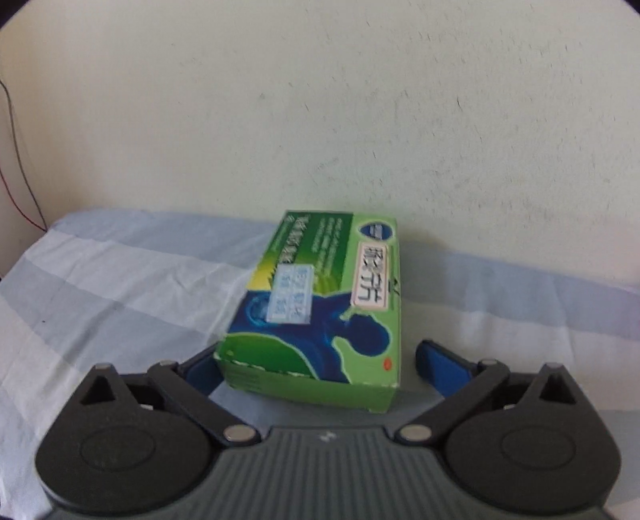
Which is further into the scene, the striped bedsheet near (x=99, y=288) or the green medicine box near (x=320, y=304)? -> the striped bedsheet
Which is further into the scene, the spot at (x=352, y=365) or the spot at (x=581, y=293)? -> the spot at (x=581, y=293)
Which is further into the scene, the spot at (x=193, y=328) or the spot at (x=402, y=259)? -> the spot at (x=402, y=259)
